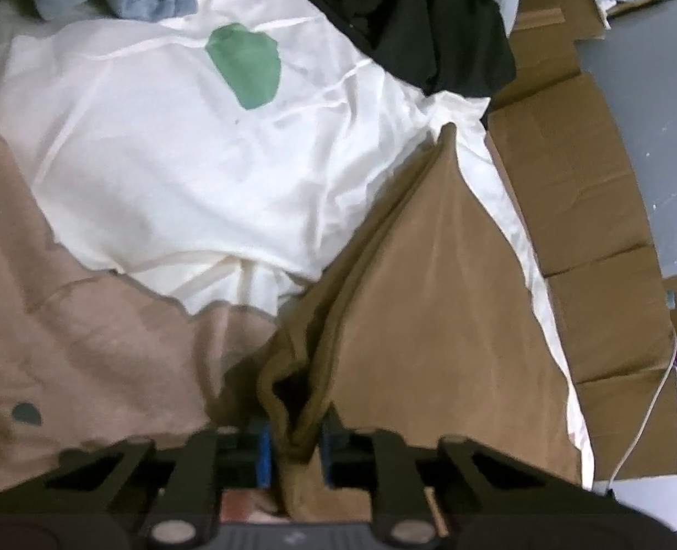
the white bedsheet near (188, 159) distance from viewpoint: 16.4cm.
3D dist point (115, 318) to point (294, 209): 10.5cm.
sensor-to-cardboard near (574, 192) distance: 59.1cm.
the black garment near (409, 5) depth: 30.2cm.
camera distance point (535, 222) minus point (115, 318): 51.3cm.
